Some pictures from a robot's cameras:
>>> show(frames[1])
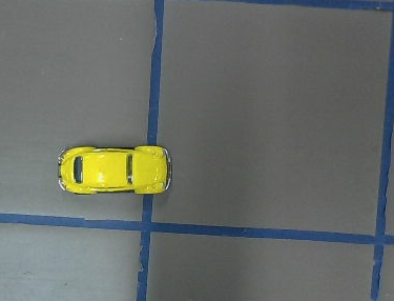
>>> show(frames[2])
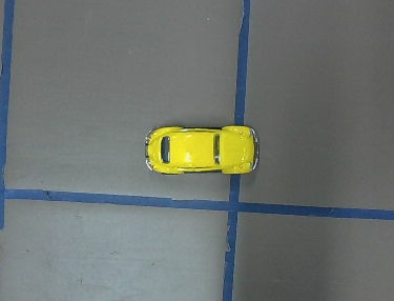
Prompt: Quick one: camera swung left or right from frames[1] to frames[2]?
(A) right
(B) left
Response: B

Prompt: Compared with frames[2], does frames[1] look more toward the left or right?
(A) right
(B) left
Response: A

